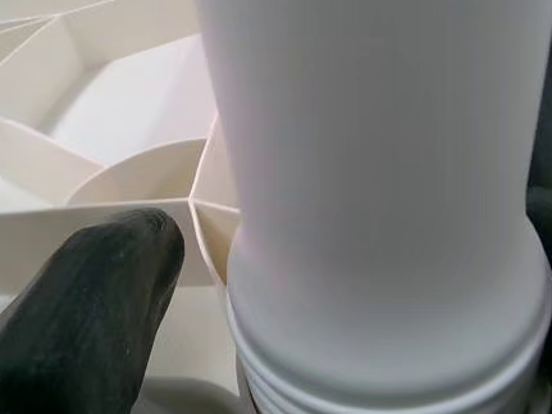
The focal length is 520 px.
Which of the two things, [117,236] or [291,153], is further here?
[117,236]

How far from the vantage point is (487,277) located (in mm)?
65

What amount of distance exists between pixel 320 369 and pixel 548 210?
0.039 m

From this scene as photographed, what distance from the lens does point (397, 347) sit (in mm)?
63

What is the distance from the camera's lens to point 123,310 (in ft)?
0.228

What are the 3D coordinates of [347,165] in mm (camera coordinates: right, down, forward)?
(8, -4, 54)

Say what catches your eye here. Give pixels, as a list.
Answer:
- round corner socket (141, 174)

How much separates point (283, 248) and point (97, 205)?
75 millimetres

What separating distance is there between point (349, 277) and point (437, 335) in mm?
13

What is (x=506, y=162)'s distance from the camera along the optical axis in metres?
0.059

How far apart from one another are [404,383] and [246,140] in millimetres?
34

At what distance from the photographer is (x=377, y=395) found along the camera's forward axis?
0.062m

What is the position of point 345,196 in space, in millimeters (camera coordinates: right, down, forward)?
(8, -1, 56)

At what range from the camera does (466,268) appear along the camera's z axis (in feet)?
0.207

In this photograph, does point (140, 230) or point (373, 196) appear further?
point (140, 230)

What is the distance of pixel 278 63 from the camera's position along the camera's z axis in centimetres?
5.3

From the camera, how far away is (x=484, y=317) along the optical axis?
0.214ft
